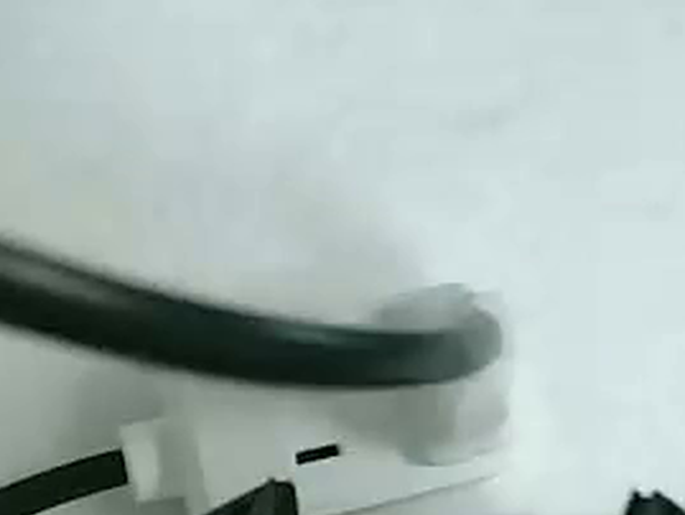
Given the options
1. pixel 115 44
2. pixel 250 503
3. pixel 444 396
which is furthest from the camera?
pixel 115 44

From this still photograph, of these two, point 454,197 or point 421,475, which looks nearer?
point 421,475

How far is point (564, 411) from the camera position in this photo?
18.9 centimetres

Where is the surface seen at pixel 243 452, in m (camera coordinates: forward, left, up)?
(0.158, 0.014, -0.027)

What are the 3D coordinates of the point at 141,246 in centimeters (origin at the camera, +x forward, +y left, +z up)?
(18.5, 3.2, 0.2)

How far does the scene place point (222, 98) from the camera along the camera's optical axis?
0.655 feet

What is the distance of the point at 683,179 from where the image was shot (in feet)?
0.703

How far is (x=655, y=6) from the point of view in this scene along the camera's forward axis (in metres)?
0.231

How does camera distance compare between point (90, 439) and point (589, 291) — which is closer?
point (90, 439)

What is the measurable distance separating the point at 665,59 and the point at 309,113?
0.240ft

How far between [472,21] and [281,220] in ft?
0.187

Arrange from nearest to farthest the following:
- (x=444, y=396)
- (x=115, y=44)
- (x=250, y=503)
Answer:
(x=250, y=503) → (x=444, y=396) → (x=115, y=44)

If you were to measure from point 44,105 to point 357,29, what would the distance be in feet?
0.188

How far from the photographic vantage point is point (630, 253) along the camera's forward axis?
20.5cm

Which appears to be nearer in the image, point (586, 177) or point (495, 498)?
point (495, 498)

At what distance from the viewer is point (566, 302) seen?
0.649 ft

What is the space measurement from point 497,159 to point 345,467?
0.229 ft

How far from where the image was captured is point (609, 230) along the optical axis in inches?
8.11

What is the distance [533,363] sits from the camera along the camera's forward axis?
0.628 feet

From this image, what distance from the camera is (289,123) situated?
20.0 cm

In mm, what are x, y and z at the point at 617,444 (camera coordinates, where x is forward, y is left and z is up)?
(188, -46, -31)
